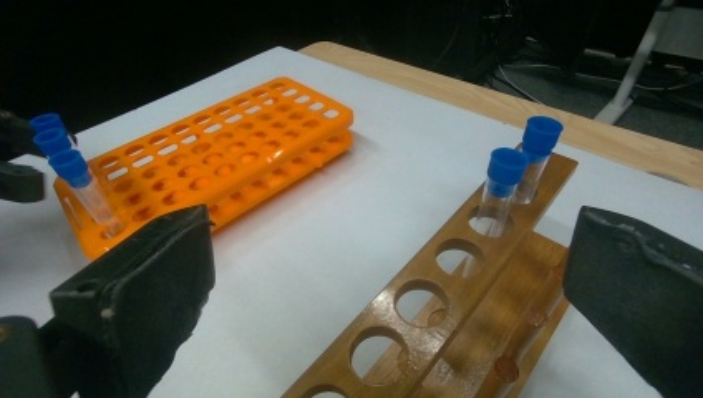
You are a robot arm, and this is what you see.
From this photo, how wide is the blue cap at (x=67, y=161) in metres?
0.015 m
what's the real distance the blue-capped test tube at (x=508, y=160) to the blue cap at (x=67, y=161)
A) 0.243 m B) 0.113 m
A)
